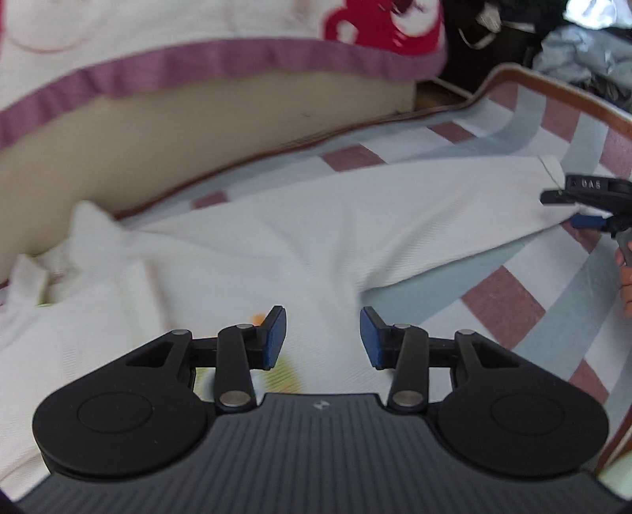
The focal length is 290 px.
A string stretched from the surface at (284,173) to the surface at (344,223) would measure 11.9 cm.
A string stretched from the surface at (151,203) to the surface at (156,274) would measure 14.3 cm.
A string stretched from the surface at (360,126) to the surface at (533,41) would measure 37.0 cm.
